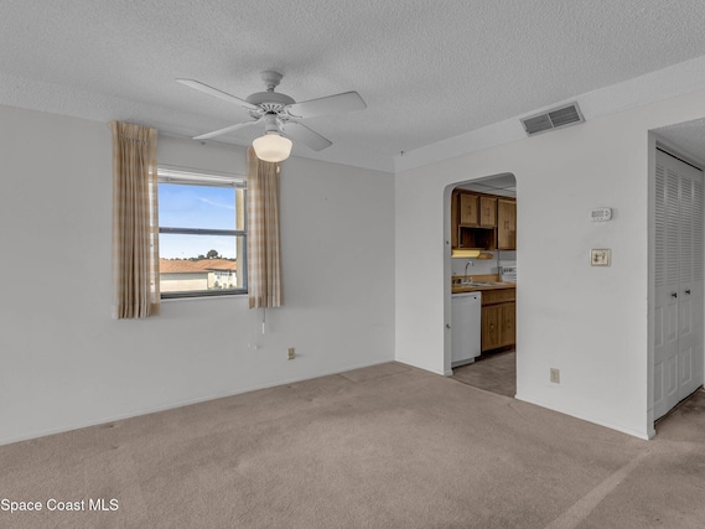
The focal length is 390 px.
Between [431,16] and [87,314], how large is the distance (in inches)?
123

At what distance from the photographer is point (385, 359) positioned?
4.86 m

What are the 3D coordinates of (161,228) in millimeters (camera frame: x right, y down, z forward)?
(-1659, -311, 3390)

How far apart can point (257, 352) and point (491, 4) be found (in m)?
3.32

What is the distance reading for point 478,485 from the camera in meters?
2.24

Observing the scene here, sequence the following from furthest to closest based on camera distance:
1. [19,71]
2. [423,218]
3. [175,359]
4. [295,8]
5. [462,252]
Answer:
[462,252] → [423,218] → [175,359] → [19,71] → [295,8]

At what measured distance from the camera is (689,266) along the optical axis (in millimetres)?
3557

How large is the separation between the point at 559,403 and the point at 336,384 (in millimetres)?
2029

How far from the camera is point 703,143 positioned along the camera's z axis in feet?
10.0

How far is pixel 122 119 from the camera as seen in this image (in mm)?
3118

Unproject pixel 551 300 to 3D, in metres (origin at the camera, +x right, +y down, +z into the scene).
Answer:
(1.71, 0.31, 3.39)

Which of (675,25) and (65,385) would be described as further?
(65,385)

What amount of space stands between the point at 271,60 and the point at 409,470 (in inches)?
106

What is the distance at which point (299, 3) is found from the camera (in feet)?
6.36

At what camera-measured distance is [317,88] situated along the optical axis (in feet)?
9.48

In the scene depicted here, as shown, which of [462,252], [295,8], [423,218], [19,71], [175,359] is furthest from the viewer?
[462,252]

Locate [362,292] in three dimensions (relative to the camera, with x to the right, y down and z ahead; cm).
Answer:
(11, 34, 463)

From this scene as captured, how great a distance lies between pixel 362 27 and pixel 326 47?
0.28 meters

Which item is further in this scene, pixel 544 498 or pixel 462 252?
pixel 462 252

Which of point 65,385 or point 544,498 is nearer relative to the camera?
point 544,498

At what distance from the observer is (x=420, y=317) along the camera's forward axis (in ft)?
15.2

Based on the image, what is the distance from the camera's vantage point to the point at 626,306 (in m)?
2.94

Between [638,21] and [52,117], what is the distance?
12.6 ft
